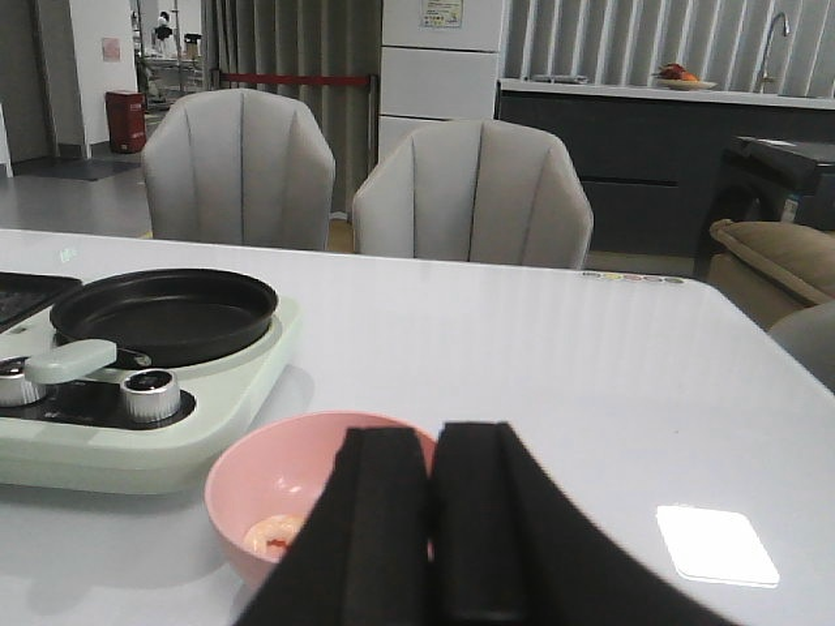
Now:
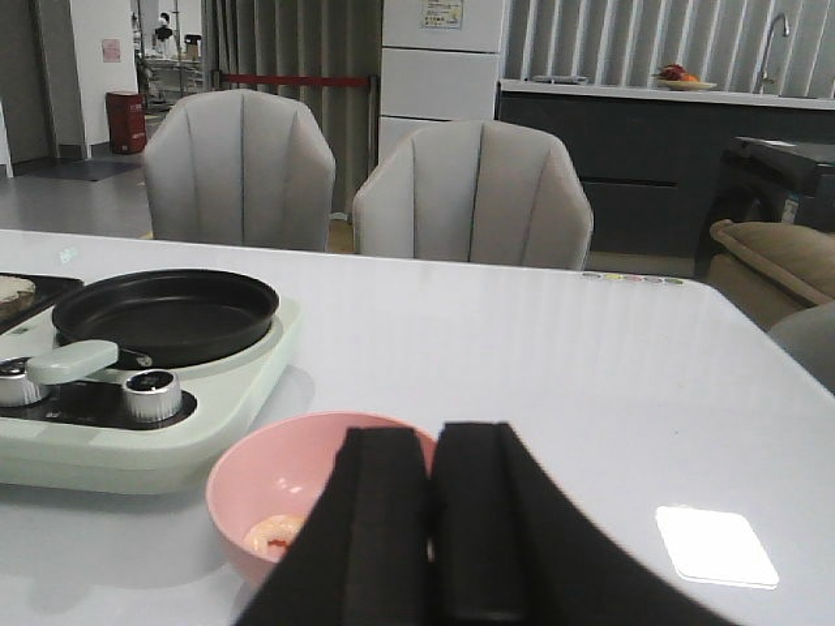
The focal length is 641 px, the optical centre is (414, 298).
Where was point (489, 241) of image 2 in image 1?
[489, 241]
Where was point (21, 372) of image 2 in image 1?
[19, 371]
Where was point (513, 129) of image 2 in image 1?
[513, 129]
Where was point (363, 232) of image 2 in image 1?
[362, 232]
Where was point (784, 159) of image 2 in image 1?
[784, 159]
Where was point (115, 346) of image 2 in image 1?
[114, 345]
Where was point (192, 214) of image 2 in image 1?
[192, 213]
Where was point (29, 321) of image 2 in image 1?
[28, 320]
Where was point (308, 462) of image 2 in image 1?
[307, 462]
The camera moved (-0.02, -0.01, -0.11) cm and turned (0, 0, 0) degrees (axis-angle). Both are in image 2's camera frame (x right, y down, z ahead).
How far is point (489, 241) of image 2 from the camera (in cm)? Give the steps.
Same point in image 1: (489, 241)
Lens distortion: small
Without the rotation = (489, 241) rotated by (0, 0, 0) degrees = (489, 241)
Disparity in x = 489 − 489 = 0 px, too small to triangulate
Estimated depth ≈ 134.9 cm
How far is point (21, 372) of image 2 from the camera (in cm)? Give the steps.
Same point in image 1: (19, 371)
Lens distortion: small
Without the rotation = (19, 371) rotated by (0, 0, 0) degrees = (19, 371)
Disparity in x = 19 − 21 = -2 px, too small to triangulate
Estimated depth ≈ 38.6 cm
